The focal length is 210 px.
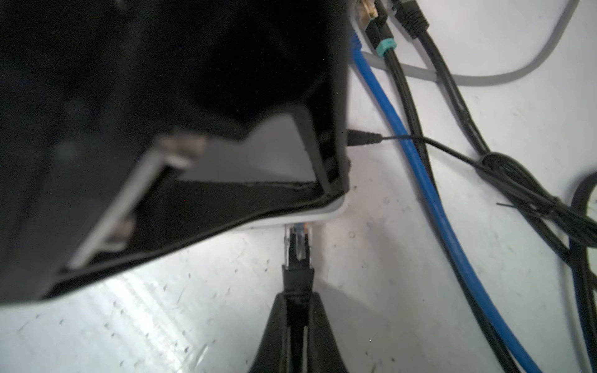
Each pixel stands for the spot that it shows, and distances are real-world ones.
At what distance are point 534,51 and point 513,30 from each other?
0.03 m

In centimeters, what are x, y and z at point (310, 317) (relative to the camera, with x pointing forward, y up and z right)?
(7.7, -4.6, 0.5)

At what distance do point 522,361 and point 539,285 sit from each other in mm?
50

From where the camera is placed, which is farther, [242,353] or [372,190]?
[372,190]

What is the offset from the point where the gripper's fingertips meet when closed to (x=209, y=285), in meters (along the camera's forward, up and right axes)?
(0.001, 0.007, -0.039)

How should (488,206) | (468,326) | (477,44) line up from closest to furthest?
(468,326) < (488,206) < (477,44)

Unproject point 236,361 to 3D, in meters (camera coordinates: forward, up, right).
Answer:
(0.090, -0.072, -0.026)

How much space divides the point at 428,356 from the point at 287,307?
80 mm

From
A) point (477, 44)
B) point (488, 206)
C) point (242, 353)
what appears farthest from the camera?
point (477, 44)

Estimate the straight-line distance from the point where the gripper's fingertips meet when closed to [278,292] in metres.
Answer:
0.01

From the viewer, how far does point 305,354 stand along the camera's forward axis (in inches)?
3.39

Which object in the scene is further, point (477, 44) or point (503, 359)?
point (477, 44)

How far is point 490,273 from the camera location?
0.12 m

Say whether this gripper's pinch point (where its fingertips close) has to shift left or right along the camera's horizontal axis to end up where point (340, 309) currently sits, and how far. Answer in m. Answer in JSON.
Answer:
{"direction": "right", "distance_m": 0.022}

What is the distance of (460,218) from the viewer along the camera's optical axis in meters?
0.13

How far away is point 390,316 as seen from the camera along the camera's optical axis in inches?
4.20

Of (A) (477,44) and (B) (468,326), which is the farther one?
(A) (477,44)

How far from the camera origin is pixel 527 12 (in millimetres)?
198

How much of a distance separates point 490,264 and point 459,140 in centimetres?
7.5

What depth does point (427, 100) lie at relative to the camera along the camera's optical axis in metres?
0.15

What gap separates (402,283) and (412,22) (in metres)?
0.16

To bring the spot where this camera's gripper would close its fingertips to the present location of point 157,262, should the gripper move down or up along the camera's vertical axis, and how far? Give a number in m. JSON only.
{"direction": "up", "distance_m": 0.017}

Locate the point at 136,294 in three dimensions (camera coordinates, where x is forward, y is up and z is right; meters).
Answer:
(0.090, -0.045, -0.069)

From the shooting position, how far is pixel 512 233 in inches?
5.23

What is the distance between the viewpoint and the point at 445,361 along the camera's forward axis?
106 millimetres

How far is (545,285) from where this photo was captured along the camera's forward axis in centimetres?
12.8
